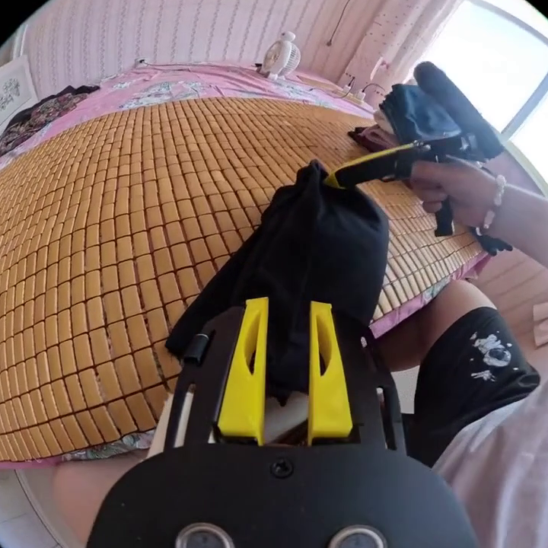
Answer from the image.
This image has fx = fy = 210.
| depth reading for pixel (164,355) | 19.1 cm |
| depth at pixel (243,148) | 42.4 cm |
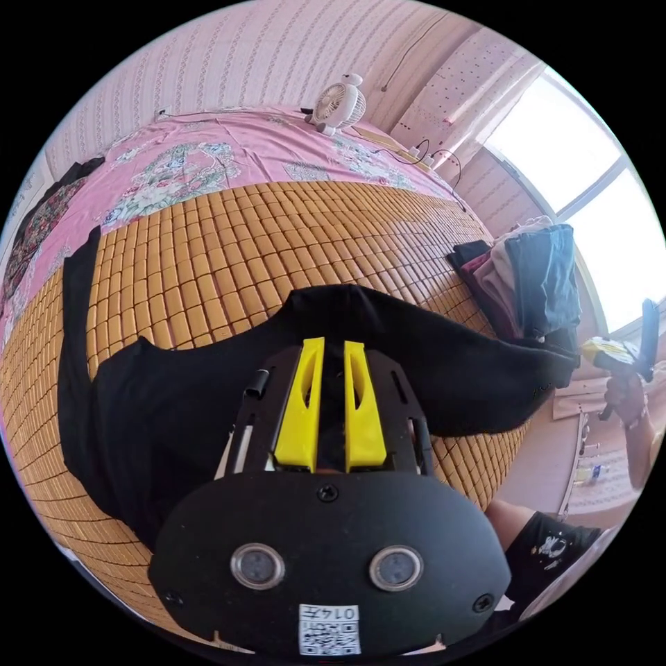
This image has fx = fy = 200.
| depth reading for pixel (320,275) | 26.5 cm |
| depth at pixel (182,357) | 17.0 cm |
